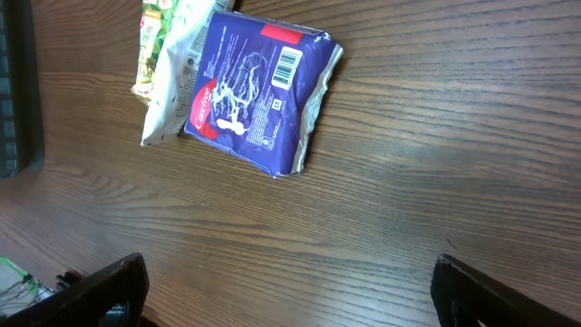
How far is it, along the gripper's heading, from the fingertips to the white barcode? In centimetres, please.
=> 18.4
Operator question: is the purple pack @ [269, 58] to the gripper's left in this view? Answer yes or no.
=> yes
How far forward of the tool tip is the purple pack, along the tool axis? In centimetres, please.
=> 19.0
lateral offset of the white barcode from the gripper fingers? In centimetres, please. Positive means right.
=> 0.2
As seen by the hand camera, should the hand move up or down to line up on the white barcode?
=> up
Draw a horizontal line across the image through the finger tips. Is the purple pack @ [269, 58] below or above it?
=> above
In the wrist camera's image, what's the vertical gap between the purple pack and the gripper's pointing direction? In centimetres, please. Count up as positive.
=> 4.7
